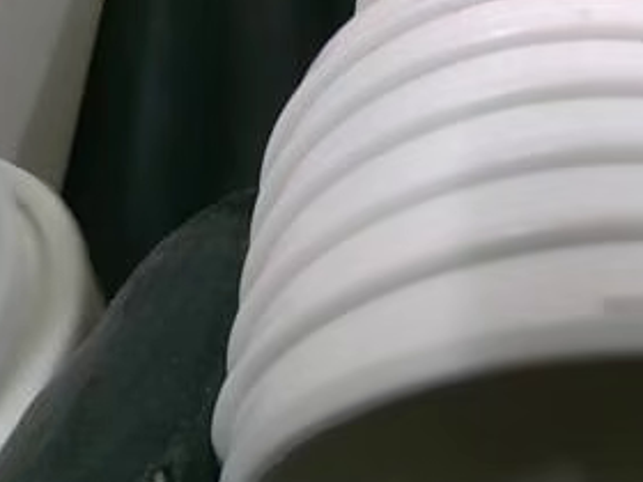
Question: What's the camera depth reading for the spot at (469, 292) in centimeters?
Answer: 5.1 centimetres.

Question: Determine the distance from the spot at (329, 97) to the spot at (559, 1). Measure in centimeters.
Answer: 1.6 centimetres.

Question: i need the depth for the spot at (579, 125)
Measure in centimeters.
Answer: 5.2 centimetres.

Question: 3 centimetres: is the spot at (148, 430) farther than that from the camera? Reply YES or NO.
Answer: YES.

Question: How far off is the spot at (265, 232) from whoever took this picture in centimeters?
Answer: 6.4 centimetres.

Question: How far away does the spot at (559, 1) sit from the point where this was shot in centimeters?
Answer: 5.7 centimetres.

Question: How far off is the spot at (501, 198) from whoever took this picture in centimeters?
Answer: 5.2 centimetres.

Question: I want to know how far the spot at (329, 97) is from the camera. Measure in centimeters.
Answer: 6.3 centimetres.

